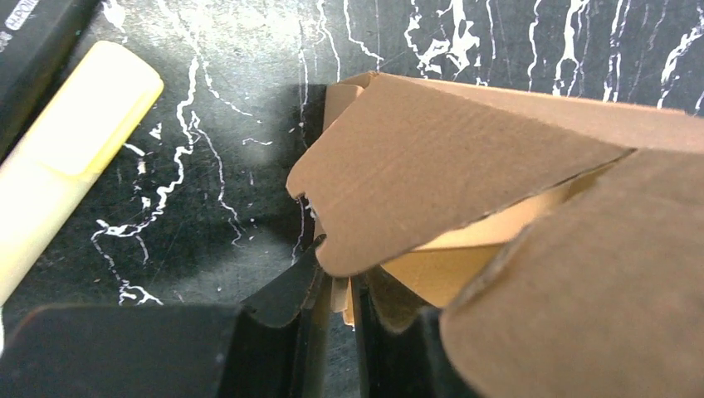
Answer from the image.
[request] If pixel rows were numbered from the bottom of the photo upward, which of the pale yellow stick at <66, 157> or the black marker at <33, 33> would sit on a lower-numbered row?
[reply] The pale yellow stick
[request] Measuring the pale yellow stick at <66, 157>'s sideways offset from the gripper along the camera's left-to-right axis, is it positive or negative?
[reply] Negative
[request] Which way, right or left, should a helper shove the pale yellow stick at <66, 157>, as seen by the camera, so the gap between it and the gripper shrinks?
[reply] Right
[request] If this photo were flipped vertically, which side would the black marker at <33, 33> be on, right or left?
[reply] Left
